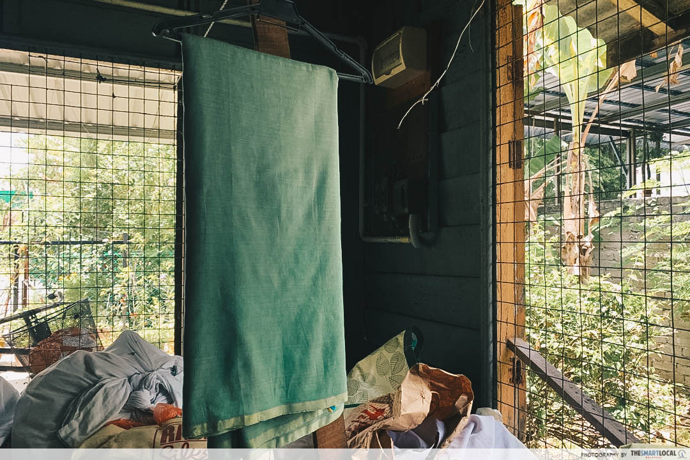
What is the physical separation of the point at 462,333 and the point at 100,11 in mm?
2183

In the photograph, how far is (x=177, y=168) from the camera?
2250mm

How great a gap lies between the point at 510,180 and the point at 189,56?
3.81ft

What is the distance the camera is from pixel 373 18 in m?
2.59

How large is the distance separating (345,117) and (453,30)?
885 mm

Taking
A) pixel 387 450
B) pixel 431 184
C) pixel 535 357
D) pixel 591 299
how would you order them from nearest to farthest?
1. pixel 387 450
2. pixel 535 357
3. pixel 431 184
4. pixel 591 299

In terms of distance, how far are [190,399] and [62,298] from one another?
2075 mm

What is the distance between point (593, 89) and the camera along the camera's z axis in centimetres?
212

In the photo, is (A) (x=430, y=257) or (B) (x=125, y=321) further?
(B) (x=125, y=321)

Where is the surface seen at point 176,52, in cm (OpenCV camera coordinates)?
(-84, -88, 235)

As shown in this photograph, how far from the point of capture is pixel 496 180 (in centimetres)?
165

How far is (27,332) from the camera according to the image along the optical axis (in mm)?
2189

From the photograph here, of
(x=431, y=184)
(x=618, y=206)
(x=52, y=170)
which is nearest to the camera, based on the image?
(x=431, y=184)

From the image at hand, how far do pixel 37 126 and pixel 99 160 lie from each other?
11.7 feet

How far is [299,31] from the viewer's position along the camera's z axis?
1.21 meters

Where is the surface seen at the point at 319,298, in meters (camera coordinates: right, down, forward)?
(-0.06, 0.15, 1.05)

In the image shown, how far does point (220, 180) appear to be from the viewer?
92 centimetres

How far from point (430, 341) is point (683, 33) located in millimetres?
1356

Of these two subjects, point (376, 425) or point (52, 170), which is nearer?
point (376, 425)

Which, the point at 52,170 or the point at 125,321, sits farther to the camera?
the point at 52,170

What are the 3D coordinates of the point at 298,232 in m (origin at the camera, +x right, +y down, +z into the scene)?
(-0.10, 0.01, 1.03)

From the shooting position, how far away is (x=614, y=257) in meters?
4.21

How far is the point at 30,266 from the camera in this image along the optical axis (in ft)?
15.6
